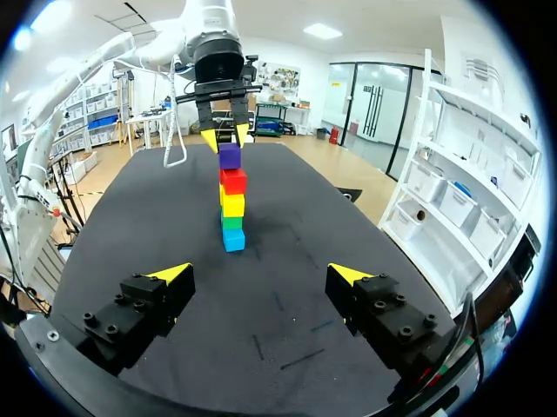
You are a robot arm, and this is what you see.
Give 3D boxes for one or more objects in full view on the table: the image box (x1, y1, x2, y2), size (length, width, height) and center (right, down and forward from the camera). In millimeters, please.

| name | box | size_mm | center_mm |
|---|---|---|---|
| blue cube | [223, 229, 245, 252] | [34, 17, 30] | [-71, 55, 284] |

